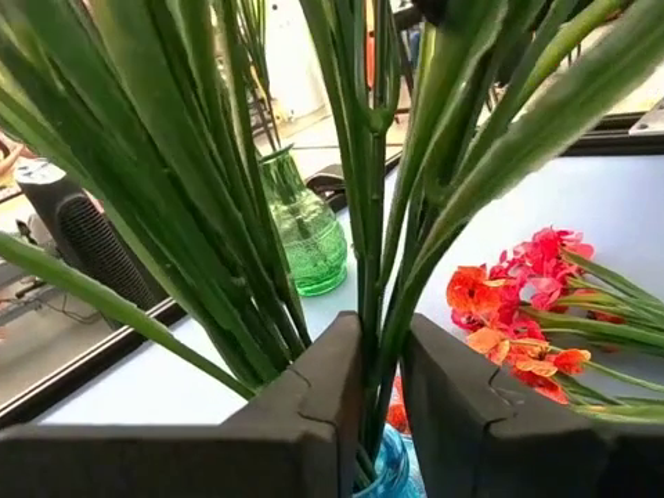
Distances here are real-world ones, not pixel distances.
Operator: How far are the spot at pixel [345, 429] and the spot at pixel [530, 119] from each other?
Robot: 5.6 centimeters
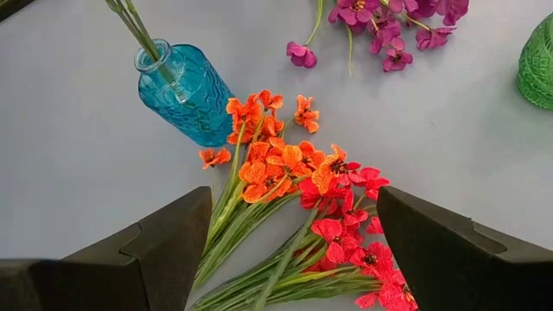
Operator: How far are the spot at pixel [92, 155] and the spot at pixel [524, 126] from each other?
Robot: 43.0 centimeters
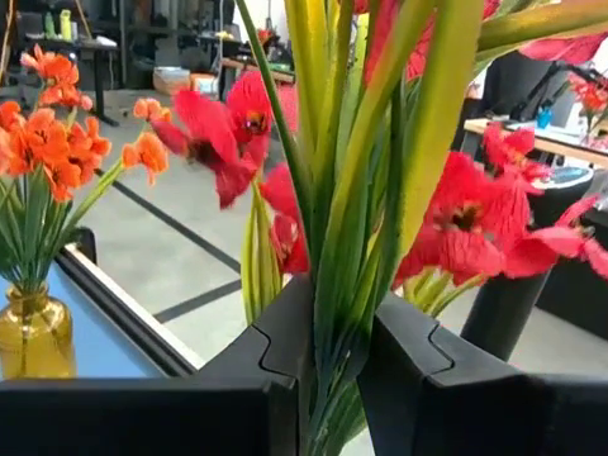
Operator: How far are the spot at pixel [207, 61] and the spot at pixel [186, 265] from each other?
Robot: 368.5 centimeters
